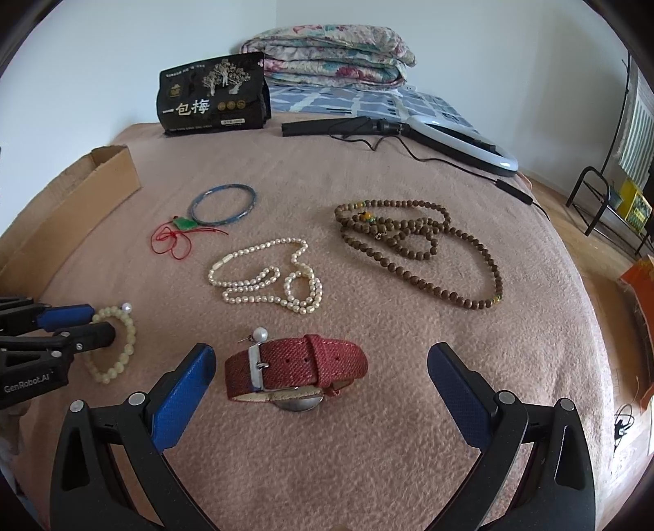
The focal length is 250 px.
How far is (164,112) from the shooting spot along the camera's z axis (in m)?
0.348

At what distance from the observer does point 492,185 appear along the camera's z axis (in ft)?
0.982

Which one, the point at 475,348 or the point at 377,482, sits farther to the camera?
the point at 475,348

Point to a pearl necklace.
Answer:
(266,277)

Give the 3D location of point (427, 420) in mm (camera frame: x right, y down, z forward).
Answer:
(57, 81, 110)

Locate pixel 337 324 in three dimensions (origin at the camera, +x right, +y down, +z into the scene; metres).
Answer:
(0.009, 0.032, 0.149)

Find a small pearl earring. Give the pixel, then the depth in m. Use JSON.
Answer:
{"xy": [258, 334], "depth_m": 0.138}

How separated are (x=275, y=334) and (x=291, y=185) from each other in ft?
0.546

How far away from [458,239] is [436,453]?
179mm

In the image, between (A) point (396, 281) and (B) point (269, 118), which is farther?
(B) point (269, 118)

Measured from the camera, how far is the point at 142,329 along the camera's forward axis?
0.448 feet

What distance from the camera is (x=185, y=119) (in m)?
0.366

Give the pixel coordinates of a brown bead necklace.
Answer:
(417, 244)

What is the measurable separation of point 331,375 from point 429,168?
32.0 centimetres

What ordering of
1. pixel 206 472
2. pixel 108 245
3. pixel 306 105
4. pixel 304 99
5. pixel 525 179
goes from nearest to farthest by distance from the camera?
1. pixel 206 472
2. pixel 108 245
3. pixel 525 179
4. pixel 306 105
5. pixel 304 99

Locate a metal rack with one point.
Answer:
(605,196)

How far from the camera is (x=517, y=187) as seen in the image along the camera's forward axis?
0.318 meters

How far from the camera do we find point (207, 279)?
168 millimetres

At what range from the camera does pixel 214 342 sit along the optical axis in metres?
0.137

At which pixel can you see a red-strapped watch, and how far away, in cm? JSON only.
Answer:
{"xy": [296, 368], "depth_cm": 8.3}

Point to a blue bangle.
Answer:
(224, 203)

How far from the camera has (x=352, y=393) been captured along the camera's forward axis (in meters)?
0.123

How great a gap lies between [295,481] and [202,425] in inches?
2.22
